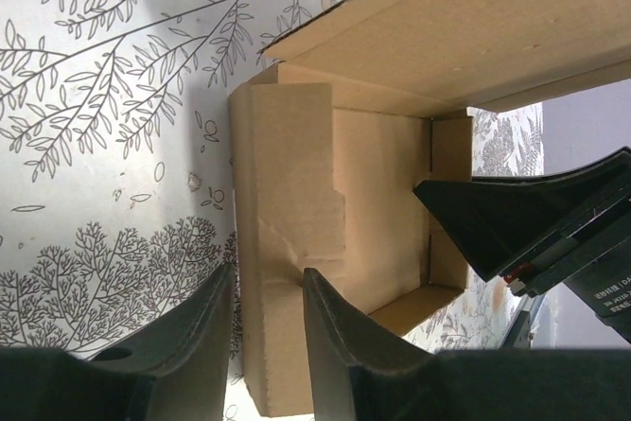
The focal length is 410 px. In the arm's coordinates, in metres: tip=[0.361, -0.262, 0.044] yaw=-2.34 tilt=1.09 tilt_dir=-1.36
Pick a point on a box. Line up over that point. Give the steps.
Box: at (353, 126)
Going straight down, the gripper lands at: (264, 273)
Offset right in the image ≈ 0.099 m
Offset up in the image ≈ 0.072 m
Image right, in the arm's axes = (cos(yaw), sin(yaw)) = (cos(-2.34), sin(-2.34)) = (-0.696, -0.718)
Image up, in the arm's axes = (-sin(yaw), cos(yaw)) = (0.718, -0.696)
Move = offset right × image right + offset up × image up = 0.099 × (-0.696, -0.718) + 0.072 × (0.718, -0.696) = (-0.017, -0.121) m
Goal = tip + move = (0.361, -0.262) + (-0.017, -0.121) = (0.344, -0.383) m
Distance to move = √((-0.017)² + (-0.121)²) = 0.122 m
Lined up to begin with (within 0.02 m)? 0.122 ≥ 0.02, so no
